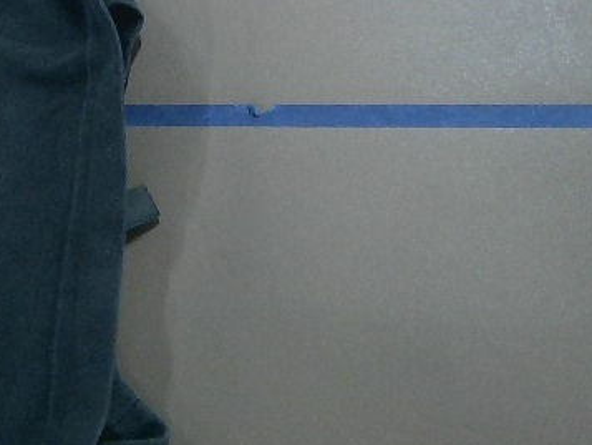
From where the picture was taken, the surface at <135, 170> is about 31.4 cm away.
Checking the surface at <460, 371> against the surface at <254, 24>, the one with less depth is the surface at <460, 371>.
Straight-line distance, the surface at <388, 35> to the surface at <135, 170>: 12.0 cm.
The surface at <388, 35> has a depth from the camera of 31.9 cm.
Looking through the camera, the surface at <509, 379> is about 27.9 cm away.
